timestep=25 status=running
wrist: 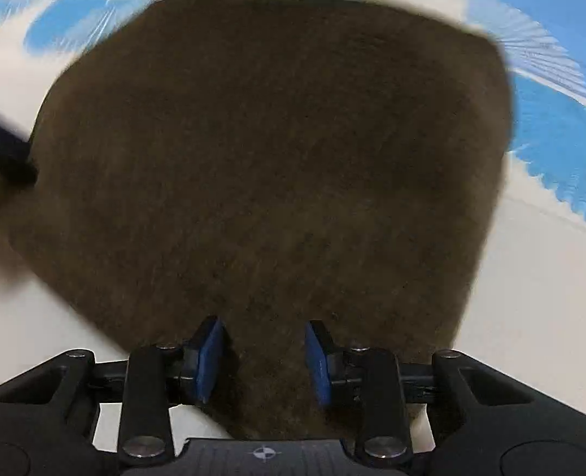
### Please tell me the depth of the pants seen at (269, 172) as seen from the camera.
0.196 m

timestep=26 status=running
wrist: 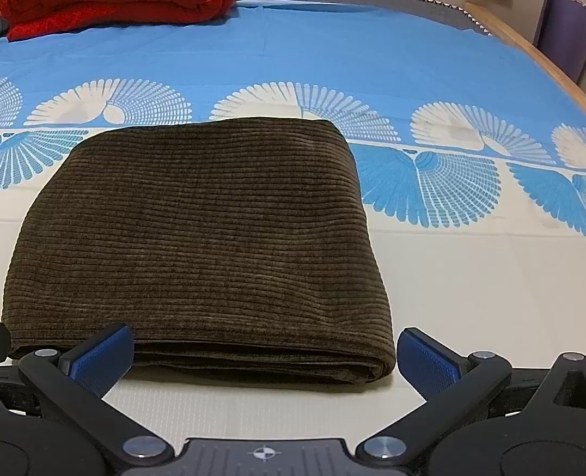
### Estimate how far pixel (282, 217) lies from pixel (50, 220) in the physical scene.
0.204 m

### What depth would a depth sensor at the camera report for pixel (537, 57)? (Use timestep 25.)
0.335 m

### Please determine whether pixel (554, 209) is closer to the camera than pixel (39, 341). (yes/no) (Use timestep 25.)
No

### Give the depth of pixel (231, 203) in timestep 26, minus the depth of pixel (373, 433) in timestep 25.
0.285 m

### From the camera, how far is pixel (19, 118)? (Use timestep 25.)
0.325 m

